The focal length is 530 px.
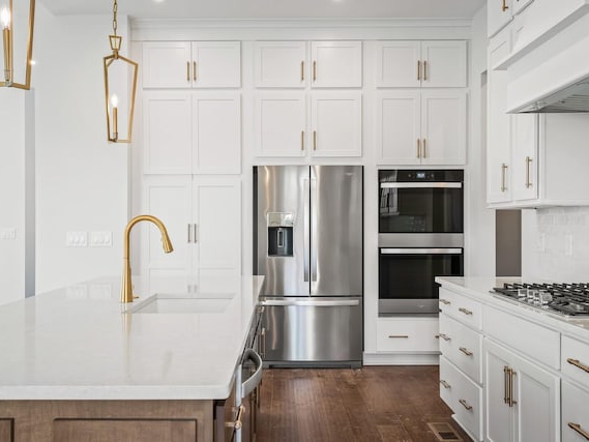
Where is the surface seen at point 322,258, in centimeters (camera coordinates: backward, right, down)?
(-439, 23, 31)

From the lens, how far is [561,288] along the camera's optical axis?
2440 mm

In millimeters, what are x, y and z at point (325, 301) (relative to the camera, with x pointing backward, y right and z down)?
(-4396, 260, 674)

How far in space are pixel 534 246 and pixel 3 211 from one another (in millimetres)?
4628

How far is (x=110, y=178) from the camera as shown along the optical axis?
436 cm

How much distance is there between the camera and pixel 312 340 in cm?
439

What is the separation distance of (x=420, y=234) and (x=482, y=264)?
0.55m

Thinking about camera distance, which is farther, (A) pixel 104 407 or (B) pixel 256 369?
(B) pixel 256 369

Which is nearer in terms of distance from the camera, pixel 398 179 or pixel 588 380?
pixel 588 380

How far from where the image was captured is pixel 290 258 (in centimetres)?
438

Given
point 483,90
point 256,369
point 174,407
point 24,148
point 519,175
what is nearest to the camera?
point 174,407

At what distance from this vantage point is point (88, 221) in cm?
440

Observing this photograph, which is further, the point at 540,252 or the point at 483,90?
the point at 483,90

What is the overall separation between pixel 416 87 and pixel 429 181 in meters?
0.80

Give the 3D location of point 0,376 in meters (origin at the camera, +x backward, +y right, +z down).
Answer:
(-1.13, -0.63, 0.33)

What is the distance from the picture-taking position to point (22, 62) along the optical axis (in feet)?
16.0

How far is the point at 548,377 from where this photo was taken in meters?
1.94

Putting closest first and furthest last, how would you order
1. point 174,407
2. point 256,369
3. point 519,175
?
point 174,407, point 256,369, point 519,175

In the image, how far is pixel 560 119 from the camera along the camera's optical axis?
2599 millimetres

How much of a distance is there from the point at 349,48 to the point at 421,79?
0.66 meters

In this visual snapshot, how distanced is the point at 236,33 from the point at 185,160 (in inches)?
45.5

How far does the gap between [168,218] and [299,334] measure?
57.9 inches

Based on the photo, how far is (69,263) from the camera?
4.40 m
